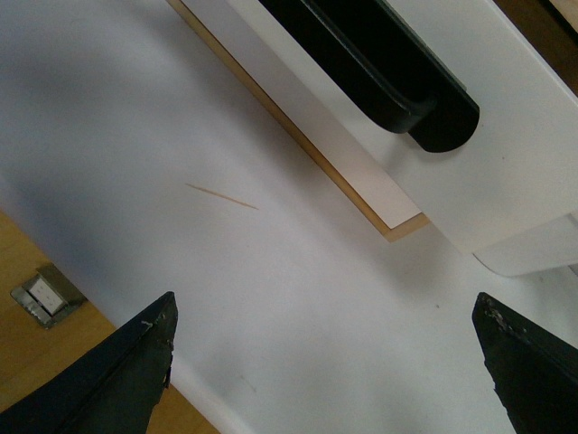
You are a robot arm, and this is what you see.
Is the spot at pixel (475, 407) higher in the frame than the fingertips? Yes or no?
no

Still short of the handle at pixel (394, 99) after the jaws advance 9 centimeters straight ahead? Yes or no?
no

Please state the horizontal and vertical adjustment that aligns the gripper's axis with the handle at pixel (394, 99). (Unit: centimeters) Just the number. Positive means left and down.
[-3.0, -4.2]

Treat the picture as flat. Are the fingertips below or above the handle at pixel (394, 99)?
below

